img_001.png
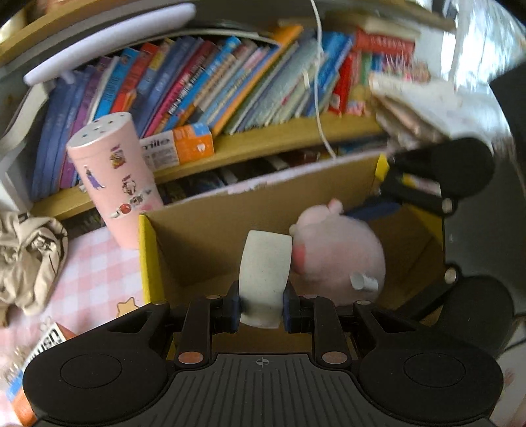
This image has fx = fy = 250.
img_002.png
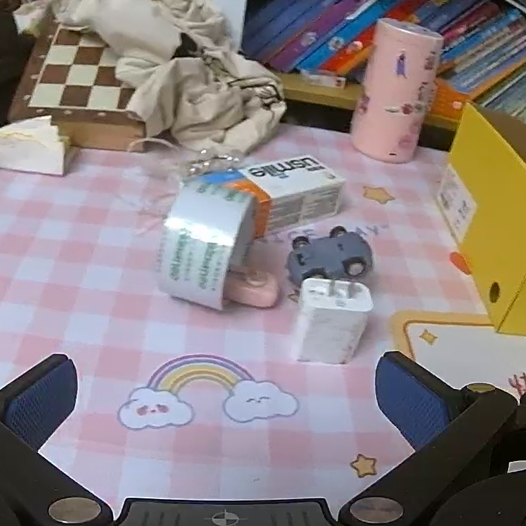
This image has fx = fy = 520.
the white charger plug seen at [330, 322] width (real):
4 centimetres
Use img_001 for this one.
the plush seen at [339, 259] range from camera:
16 centimetres
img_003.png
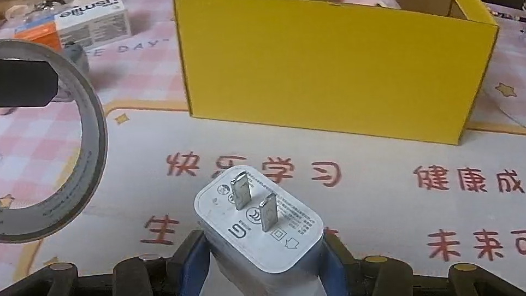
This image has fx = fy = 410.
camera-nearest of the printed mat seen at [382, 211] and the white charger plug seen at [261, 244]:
the white charger plug
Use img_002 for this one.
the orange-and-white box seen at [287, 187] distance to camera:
44 centimetres
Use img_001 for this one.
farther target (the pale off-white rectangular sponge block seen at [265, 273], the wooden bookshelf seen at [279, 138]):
the wooden bookshelf
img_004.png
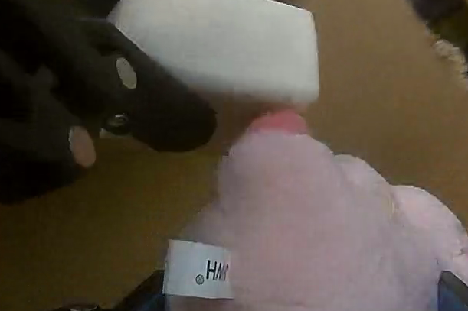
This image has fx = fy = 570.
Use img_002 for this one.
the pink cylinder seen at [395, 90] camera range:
55 centimetres
